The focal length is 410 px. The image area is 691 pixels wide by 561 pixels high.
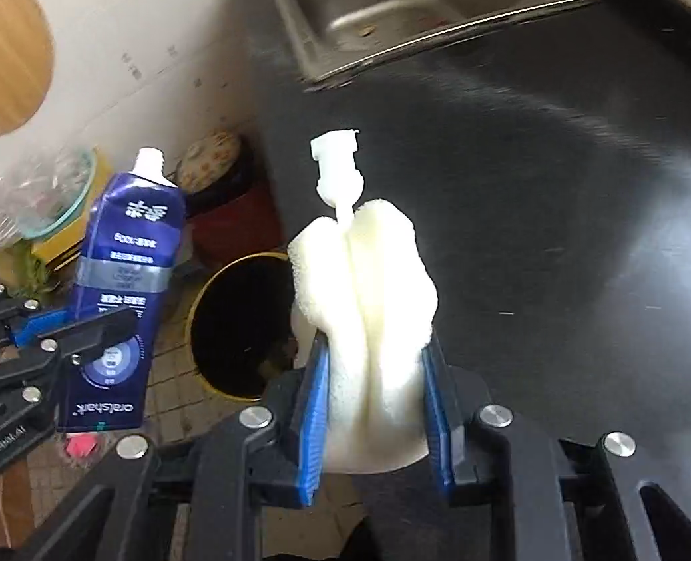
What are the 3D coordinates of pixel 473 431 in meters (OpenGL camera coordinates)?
(0.025, -0.031, -0.077)

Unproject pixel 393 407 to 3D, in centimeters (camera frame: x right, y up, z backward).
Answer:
(1.3, -3.5, -10.7)

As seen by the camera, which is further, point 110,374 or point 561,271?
point 561,271

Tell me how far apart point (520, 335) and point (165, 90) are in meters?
1.117

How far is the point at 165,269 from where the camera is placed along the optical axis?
186 mm

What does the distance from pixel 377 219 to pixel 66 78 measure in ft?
3.847

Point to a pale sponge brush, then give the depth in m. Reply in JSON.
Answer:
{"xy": [363, 297], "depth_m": 0.123}

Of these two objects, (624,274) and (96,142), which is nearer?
(624,274)

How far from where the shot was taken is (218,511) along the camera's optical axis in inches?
2.21

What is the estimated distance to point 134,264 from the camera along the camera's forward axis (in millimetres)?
171

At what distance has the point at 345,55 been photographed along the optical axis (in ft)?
1.323

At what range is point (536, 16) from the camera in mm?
362

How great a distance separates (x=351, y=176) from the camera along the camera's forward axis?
0.147m

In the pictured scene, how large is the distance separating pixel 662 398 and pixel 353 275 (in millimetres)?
212

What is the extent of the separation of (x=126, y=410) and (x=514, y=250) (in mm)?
256

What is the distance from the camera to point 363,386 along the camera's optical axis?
0.112 m

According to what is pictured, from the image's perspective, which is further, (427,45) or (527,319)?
(427,45)

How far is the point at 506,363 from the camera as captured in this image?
0.759 feet
